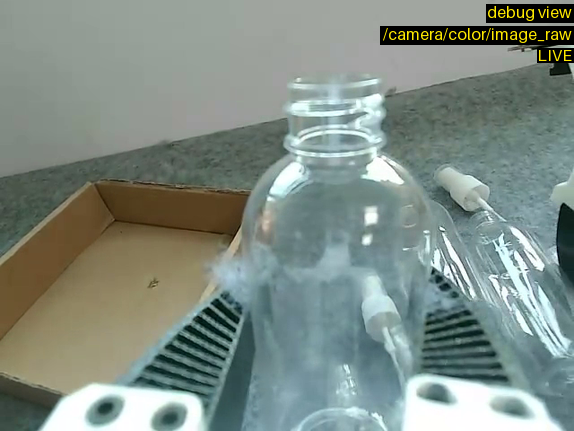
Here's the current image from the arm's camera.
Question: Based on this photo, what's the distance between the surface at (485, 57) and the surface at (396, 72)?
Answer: 107 millimeters

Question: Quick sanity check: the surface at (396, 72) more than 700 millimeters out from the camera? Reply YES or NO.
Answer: NO

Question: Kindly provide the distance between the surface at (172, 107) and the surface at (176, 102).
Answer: 6 millimeters

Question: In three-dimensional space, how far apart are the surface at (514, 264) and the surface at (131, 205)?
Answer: 280 millimeters

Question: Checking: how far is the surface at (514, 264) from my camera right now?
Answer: 260 millimeters

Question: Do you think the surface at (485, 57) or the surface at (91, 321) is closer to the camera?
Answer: the surface at (91, 321)

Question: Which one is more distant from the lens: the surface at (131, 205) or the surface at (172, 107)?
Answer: the surface at (172, 107)

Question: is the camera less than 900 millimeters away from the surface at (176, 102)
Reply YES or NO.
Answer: YES

